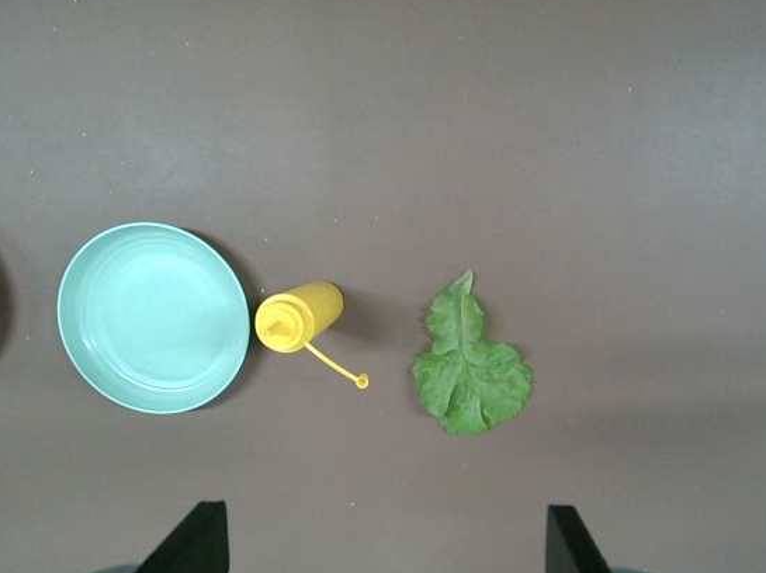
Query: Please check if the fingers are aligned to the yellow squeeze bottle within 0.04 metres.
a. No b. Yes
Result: a. No
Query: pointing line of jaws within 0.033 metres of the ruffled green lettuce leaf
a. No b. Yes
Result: a. No
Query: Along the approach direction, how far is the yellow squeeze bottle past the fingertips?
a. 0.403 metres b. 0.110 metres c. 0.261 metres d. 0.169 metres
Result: c. 0.261 metres
